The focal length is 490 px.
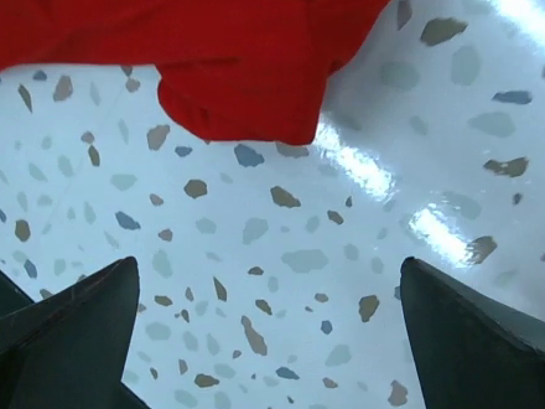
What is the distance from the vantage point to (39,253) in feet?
1.201

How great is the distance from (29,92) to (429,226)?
10.49 inches

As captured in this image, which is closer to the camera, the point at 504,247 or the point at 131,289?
the point at 131,289

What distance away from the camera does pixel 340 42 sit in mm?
204

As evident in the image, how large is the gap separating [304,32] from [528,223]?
0.149 metres

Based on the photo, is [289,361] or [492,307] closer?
[492,307]

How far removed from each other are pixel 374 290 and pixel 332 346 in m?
0.050

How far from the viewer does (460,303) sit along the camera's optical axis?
4.13 inches

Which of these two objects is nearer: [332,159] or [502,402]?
[502,402]

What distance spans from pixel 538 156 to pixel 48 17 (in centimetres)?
28.4

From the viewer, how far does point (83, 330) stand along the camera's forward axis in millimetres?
106

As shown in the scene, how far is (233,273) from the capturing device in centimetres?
31.4

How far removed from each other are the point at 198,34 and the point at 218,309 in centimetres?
18.4

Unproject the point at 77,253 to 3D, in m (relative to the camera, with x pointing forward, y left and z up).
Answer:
(0.353, 0.142, -0.036)

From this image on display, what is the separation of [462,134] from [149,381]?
11.27 inches

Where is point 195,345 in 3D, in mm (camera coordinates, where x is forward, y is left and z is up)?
(344, 55, -100)

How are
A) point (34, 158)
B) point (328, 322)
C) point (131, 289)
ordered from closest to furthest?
point (131, 289)
point (328, 322)
point (34, 158)

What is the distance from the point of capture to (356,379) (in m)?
0.310

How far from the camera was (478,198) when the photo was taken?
25.0 cm

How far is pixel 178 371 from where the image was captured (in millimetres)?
358

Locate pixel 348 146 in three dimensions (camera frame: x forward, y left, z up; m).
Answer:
(0.263, -0.041, 0.031)

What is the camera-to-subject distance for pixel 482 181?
0.808 ft

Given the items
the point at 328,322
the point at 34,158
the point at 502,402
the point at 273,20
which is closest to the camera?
the point at 502,402
